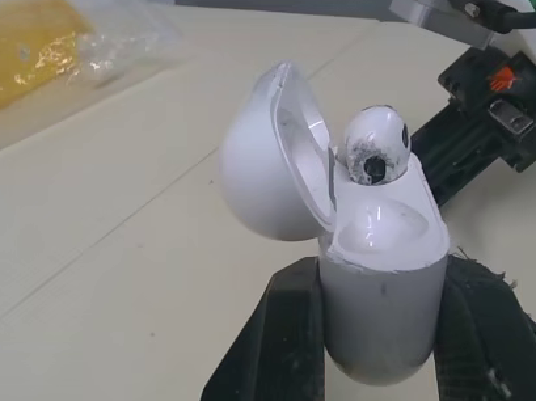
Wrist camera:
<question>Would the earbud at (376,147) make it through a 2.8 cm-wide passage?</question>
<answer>yes</answer>
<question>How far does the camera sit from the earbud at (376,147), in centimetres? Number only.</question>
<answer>8.5</answer>
